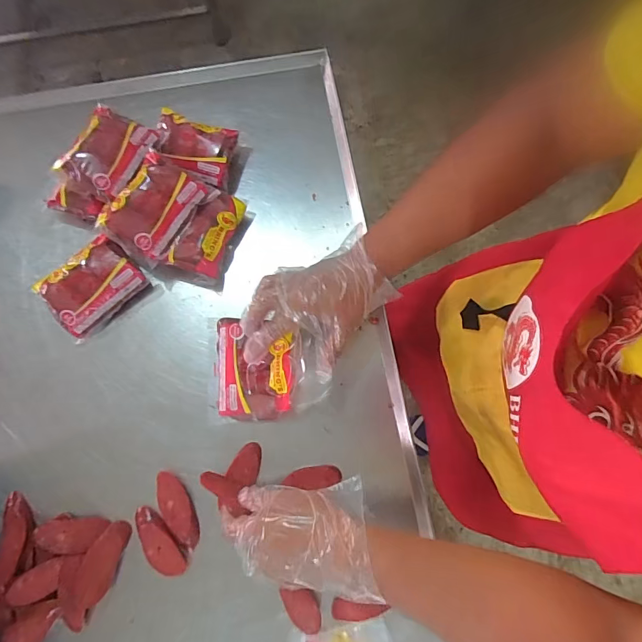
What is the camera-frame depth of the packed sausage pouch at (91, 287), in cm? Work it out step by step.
Opposite edges: (53, 316), (130, 258)
Physical size across the line of sight ≈ 13.7 cm
Apparent size = √((130 - 53)² + (316 - 258)²) = 96 px
Focal length ≈ 420 px
Distance from the camera = focal length · physical size / apparent size = 420 · 13.7 / 96 = 59.9 cm
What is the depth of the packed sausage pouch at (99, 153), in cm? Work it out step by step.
Opposite edges: (132, 119), (78, 191)
Physical size across the line of sight ≈ 12.7 cm
Apparent size = √((132 - 78)² + (191 - 119)²) = 90 px
Distance from the camera = focal length · physical size / apparent size = 420 · 12.7 / 90 = 59.3 cm
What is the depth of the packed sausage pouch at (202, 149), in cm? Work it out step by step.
Opposite edges: (157, 126), (235, 151)
Physical size across the line of sight ≈ 12.5 cm
Apparent size = √((235 - 157)² + (151 - 126)²) = 82 px
Distance from the camera = focal length · physical size / apparent size = 420 · 12.5 / 82 = 64.0 cm
